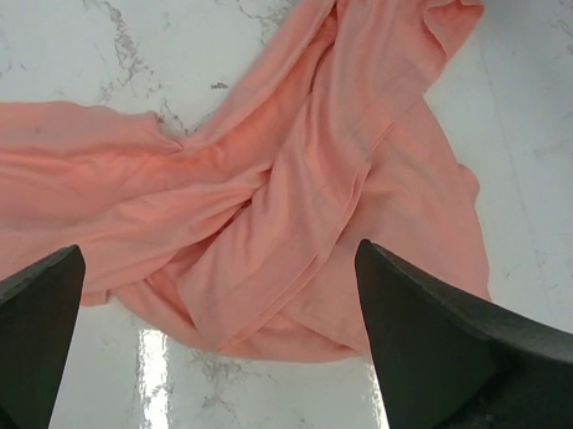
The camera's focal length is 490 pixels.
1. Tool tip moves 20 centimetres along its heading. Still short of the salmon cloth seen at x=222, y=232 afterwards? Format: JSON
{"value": false}
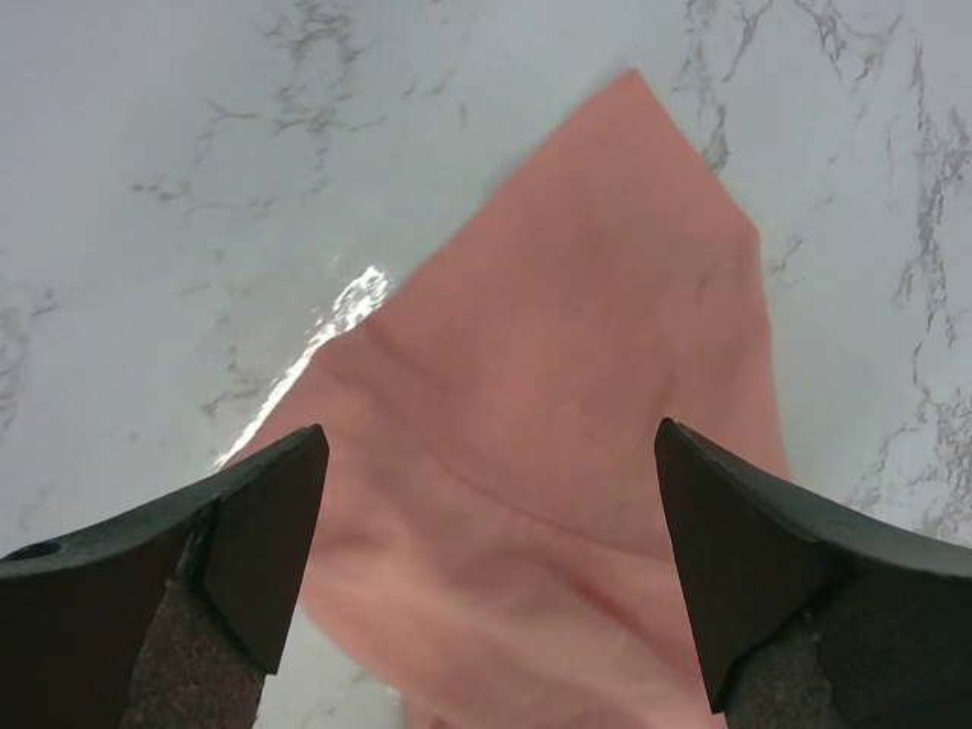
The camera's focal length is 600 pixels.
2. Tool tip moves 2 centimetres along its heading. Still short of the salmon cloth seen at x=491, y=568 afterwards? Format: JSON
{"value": false}
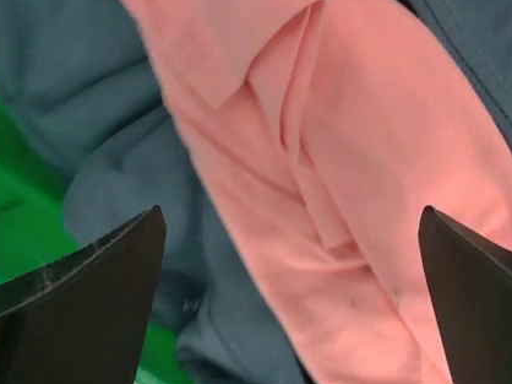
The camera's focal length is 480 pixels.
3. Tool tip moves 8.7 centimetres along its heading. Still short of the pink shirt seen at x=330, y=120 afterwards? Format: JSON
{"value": false}
